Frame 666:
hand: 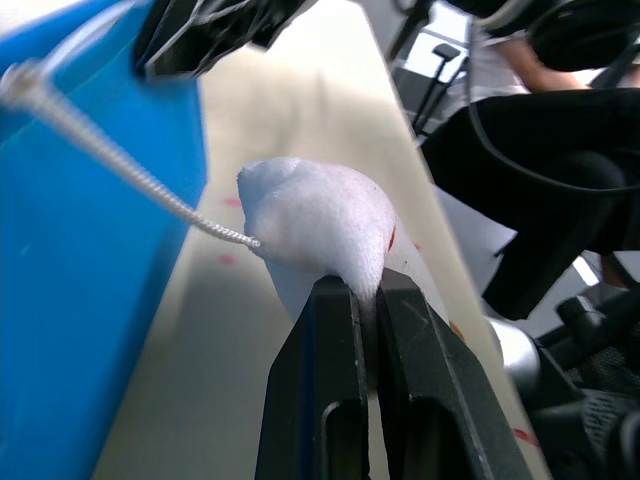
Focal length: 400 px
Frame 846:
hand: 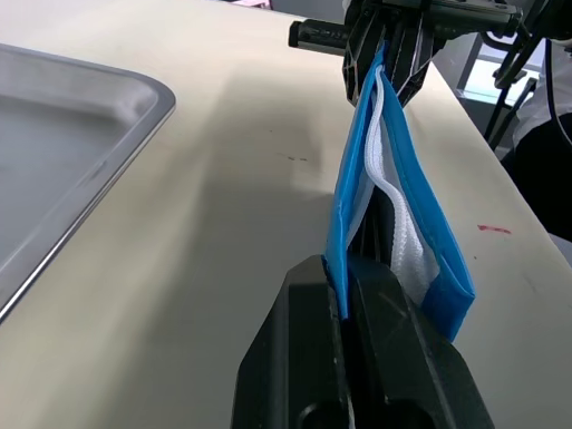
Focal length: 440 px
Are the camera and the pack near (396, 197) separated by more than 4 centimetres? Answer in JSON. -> {"answer": true}
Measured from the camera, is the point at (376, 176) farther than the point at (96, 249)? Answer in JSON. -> {"answer": false}
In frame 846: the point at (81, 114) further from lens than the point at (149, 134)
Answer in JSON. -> {"answer": true}
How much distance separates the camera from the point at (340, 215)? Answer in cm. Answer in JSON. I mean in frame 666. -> {"answer_cm": 8.9}
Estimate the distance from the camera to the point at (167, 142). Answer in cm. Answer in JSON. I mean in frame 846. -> {"answer_cm": 27.4}
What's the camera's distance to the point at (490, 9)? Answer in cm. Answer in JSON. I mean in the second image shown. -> {"answer_cm": 21.5}
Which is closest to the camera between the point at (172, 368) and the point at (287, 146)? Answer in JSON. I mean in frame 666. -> {"answer": "point at (172, 368)"}
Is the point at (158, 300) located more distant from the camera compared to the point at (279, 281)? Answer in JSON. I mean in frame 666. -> {"answer": true}
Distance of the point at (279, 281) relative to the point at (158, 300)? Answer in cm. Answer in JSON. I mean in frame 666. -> {"answer_cm": 6.1}
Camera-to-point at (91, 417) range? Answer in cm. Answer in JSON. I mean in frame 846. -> {"answer_cm": 12.9}
